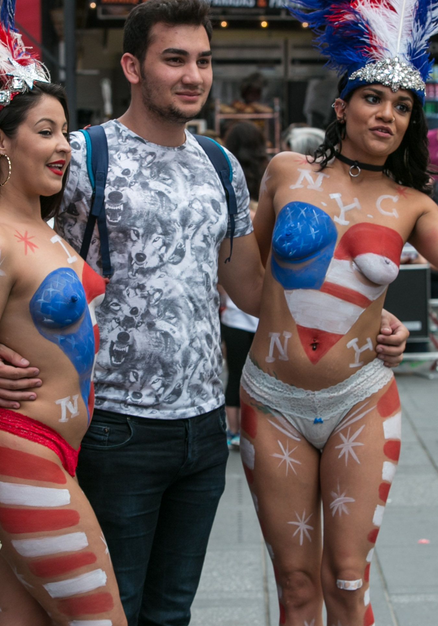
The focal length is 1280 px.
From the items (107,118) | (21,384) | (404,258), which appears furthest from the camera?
(107,118)

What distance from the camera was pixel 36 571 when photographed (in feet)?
9.28

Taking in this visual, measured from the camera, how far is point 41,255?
9.43 ft

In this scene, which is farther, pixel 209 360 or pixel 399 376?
pixel 399 376

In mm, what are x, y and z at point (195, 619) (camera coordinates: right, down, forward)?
(-89, 1170, 4899)

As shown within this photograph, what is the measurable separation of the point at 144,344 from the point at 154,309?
0.30 feet

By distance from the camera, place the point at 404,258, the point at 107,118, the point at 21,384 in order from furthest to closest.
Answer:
the point at 107,118
the point at 404,258
the point at 21,384

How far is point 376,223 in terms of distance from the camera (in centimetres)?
330

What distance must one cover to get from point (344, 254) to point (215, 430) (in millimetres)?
554

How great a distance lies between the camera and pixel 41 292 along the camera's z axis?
9.33 feet

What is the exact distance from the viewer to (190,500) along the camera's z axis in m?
3.24

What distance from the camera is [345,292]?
3260 millimetres

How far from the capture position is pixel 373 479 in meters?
3.25

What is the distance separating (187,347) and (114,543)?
1.65 feet

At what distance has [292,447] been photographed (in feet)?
10.8

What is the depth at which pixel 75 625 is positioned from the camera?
9.42ft

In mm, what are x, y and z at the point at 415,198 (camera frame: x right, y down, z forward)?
(515, -301, 3378)

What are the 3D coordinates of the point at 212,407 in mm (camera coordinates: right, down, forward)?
(-18, 236, 3205)

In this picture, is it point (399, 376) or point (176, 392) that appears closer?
point (176, 392)

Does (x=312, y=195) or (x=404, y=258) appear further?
(x=404, y=258)

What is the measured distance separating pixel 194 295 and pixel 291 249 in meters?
0.29

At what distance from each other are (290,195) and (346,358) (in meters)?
0.45

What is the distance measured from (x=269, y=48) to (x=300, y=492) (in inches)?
541
